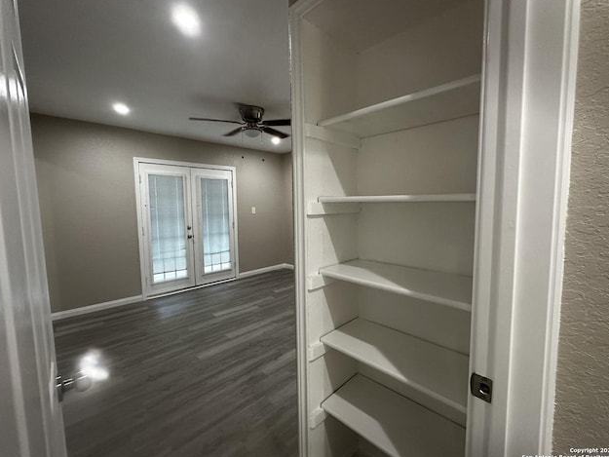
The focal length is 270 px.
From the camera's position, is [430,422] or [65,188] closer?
[430,422]

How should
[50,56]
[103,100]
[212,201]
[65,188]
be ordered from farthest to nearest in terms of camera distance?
[212,201] → [65,188] → [103,100] → [50,56]

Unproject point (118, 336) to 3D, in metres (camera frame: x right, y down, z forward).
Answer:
(-2.10, 1.22, 3.01)

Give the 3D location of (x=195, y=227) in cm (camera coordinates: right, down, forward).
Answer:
(-190, -2, 462)

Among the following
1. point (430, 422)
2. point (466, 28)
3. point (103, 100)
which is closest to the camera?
point (466, 28)

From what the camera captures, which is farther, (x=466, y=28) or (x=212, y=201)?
(x=212, y=201)

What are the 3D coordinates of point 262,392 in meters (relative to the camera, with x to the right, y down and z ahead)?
(-0.33, 1.29, 2.11)

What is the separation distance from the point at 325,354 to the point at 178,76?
2557 mm

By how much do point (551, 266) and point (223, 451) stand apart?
194cm

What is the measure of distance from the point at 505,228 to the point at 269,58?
223 centimetres

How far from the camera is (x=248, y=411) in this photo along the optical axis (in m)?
1.92

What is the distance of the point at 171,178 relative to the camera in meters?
4.33

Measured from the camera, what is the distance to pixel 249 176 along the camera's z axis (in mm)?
5336

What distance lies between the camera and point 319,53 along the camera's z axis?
1.19m

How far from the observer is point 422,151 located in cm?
119

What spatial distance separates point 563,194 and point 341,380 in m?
1.30

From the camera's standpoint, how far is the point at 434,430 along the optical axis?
116 centimetres

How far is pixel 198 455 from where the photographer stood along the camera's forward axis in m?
1.60

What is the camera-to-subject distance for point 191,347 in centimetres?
278

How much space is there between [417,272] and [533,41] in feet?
2.86

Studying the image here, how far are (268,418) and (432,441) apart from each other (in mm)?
1167

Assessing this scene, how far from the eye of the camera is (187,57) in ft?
6.87

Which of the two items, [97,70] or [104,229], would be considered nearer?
[97,70]
